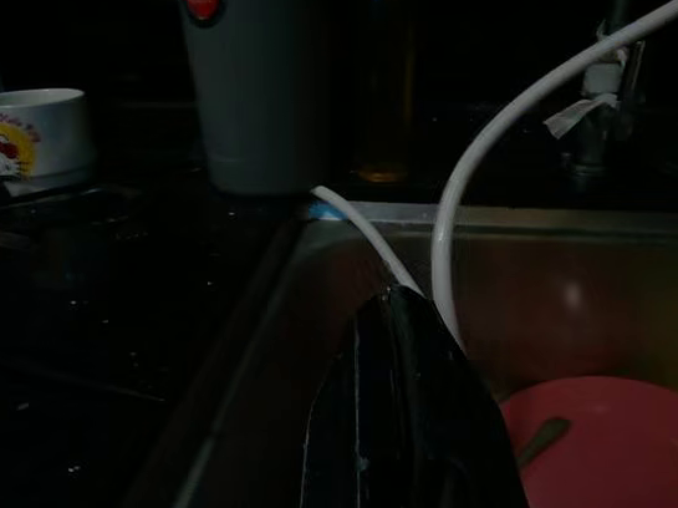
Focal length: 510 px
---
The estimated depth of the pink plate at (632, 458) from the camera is 40.3 centimeters.
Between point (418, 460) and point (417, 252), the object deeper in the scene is point (417, 252).
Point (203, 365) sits 25.6 centimeters from the camera.
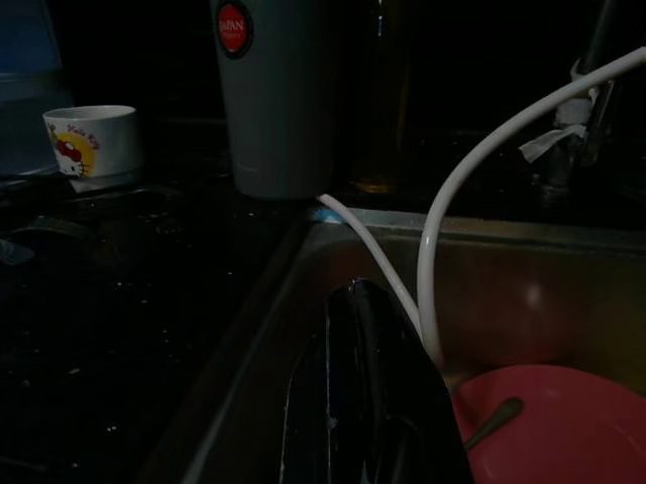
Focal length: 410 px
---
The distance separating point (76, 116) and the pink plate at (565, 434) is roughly 60.0 centimeters.
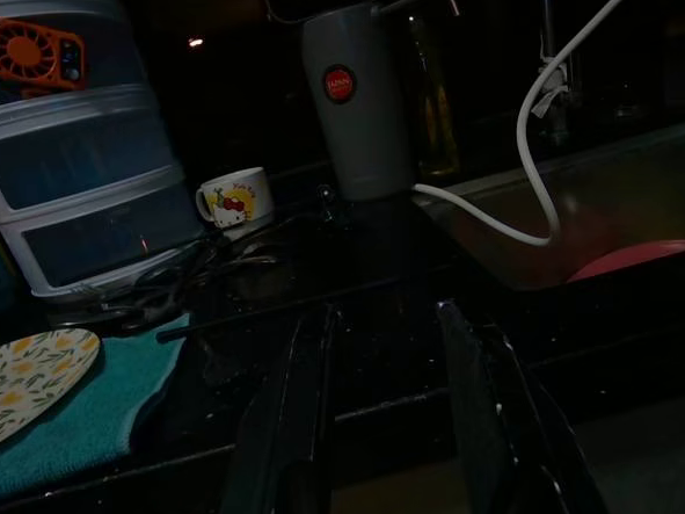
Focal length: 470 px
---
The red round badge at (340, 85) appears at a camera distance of 61.5 centimeters.
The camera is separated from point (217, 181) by 65.6 centimeters.
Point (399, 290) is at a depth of 36.6 centimeters.
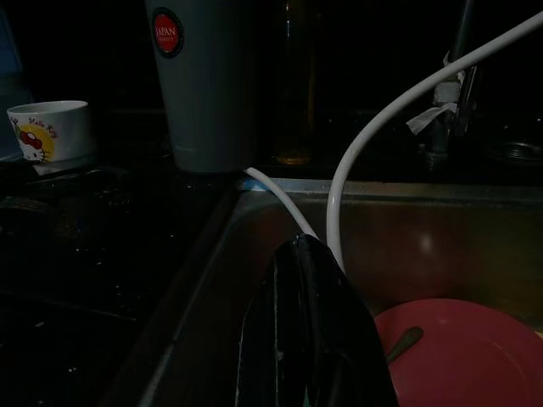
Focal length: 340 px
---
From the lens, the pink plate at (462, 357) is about 39.3 centimeters away.
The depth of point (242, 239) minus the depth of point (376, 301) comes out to -9.5 centimeters.
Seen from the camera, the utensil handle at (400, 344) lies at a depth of 43.8 centimeters.
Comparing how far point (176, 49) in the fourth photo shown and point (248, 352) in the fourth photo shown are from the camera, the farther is point (176, 49) in the fourth photo shown.
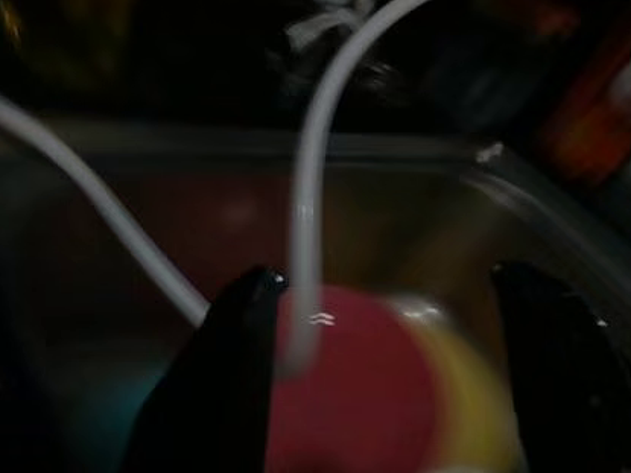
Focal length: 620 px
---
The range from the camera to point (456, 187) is 62.6 centimeters.
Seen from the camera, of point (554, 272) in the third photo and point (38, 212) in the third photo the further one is point (554, 272) in the third photo.
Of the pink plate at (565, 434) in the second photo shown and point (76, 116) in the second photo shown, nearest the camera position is the pink plate at (565, 434) in the second photo shown.
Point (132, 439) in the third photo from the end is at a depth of 26.1 centimeters.
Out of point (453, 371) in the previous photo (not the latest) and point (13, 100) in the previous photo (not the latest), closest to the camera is point (453, 371) in the previous photo (not the latest).
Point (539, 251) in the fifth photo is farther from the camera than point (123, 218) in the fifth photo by 25.0 centimeters.
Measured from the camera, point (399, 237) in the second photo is 43.2 centimeters away.
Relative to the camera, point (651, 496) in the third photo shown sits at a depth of 31.1 centimeters.
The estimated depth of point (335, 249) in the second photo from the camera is 41.9 centimeters.
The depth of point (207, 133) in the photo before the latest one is 40.8 centimeters.
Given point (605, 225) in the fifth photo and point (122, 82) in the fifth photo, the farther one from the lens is point (605, 225) in the fifth photo.
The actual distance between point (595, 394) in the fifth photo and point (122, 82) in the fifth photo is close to 38.9 centimeters.
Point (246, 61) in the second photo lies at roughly 36.7 centimeters from the camera.
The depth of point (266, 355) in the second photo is 29.4 centimeters.
